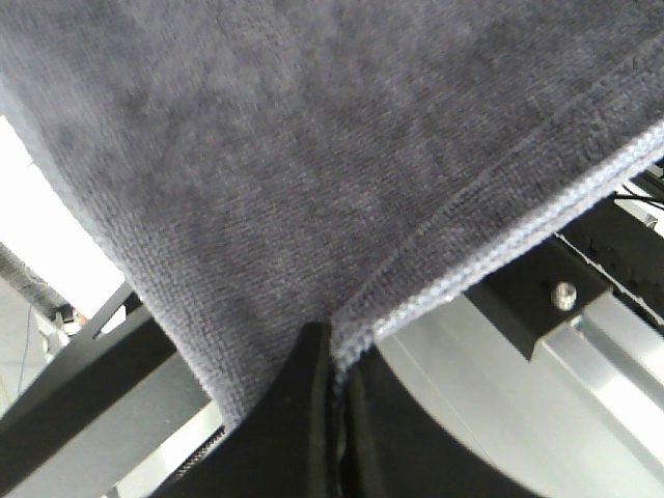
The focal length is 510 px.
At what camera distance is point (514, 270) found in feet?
0.826

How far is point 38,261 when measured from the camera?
0.439m

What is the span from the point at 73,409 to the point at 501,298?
203 mm

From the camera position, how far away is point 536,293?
23.9 centimetres

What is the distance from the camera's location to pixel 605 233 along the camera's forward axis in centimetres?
34.6

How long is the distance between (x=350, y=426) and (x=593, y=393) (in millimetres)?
174

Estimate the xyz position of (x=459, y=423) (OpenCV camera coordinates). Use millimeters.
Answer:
(85, 130, 338)

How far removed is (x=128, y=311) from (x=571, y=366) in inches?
9.14

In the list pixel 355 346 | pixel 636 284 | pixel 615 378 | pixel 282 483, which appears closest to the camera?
pixel 282 483

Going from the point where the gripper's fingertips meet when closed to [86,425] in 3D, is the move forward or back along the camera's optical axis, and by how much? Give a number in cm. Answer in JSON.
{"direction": "forward", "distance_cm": 10.6}

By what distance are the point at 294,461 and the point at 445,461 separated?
0.064 feet

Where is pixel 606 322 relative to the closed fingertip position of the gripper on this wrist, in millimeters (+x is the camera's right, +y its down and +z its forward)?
(121, 10, 106)

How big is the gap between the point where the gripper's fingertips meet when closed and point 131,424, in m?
0.172

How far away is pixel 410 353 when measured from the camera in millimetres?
369

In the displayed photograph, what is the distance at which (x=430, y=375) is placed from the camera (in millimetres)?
357

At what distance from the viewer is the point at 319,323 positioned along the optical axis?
4.59 inches

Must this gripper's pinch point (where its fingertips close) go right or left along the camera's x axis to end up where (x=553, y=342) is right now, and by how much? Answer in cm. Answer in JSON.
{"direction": "right", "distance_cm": 9.8}

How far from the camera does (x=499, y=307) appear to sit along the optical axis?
0.246 metres

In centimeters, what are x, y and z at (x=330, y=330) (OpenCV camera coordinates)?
(0.0, 2.2, 11.0)

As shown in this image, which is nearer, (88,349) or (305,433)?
(305,433)

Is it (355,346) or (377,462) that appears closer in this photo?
(377,462)

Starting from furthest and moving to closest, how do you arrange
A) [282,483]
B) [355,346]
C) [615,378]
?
1. [615,378]
2. [355,346]
3. [282,483]

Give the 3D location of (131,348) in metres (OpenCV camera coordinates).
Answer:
(-0.097, 0.059, 0.251)

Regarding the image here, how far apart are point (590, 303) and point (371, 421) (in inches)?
7.37

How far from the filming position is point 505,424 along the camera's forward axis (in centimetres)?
31.4

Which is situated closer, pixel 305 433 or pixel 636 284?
pixel 305 433
